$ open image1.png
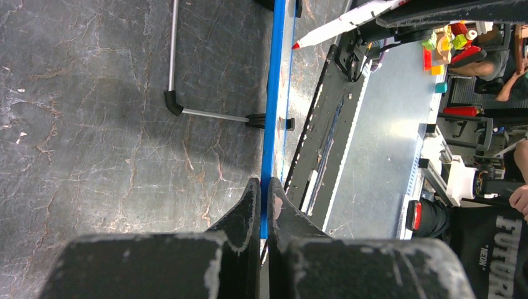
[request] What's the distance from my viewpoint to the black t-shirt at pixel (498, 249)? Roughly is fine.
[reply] It's about 88 centimeters away.
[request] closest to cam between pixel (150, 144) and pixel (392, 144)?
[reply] It's pixel (150, 144).
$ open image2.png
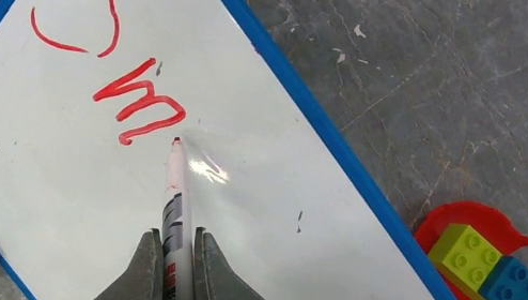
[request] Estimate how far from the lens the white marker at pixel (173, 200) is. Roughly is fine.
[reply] The white marker at pixel (173, 200) sits about 16 centimeters away.
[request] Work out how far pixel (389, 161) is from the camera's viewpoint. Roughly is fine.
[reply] Estimated at 37 centimeters.
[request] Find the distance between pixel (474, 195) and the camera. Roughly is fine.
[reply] Close to 39 centimeters.
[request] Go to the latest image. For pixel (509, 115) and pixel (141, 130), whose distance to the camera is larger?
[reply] The more distant is pixel (509, 115).
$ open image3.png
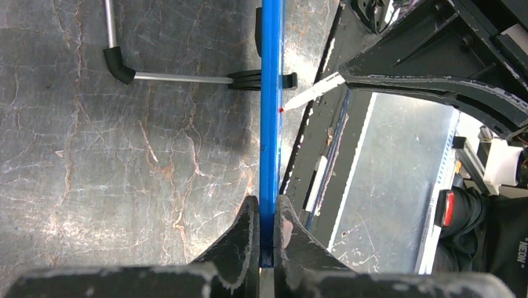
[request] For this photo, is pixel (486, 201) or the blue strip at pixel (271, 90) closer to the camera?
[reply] Looks like the blue strip at pixel (271, 90).
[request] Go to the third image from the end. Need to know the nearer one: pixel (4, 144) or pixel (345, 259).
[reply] Pixel (345, 259).
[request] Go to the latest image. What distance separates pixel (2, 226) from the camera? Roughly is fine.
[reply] That's 20 centimeters.
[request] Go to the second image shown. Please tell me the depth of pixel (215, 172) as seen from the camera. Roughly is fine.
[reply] Depth: 20 centimeters.
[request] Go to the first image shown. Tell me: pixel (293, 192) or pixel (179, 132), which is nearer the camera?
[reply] It looks like pixel (179, 132) is nearer.
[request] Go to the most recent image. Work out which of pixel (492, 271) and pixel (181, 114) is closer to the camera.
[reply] The nearer one is pixel (181, 114).
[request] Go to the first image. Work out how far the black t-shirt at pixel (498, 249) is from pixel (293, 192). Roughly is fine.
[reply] It's about 90 centimeters.
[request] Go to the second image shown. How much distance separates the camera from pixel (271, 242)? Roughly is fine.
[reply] The depth is 20 centimeters.
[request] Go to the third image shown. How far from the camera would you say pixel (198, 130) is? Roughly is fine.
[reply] Roughly 28 centimeters.
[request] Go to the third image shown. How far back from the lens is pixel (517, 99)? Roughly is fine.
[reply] Roughly 18 centimeters from the viewpoint.
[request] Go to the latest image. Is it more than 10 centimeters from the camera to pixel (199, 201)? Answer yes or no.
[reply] yes
